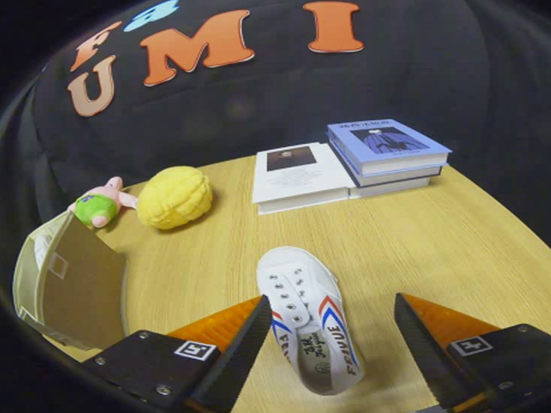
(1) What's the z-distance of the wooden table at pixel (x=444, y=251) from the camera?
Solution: Its depth is about 244mm.
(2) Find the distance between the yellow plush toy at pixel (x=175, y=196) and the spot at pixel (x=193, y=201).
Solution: Just about 32mm.
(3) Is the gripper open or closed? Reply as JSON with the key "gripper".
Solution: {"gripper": "open"}
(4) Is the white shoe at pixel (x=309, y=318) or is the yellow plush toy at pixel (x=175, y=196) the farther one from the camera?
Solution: the yellow plush toy
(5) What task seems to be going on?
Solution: The gripper seems to be reaching for a white shoe on the table, perhaps to pick it up or move it.
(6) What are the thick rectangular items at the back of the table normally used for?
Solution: They look like books, which are normally used for reading.
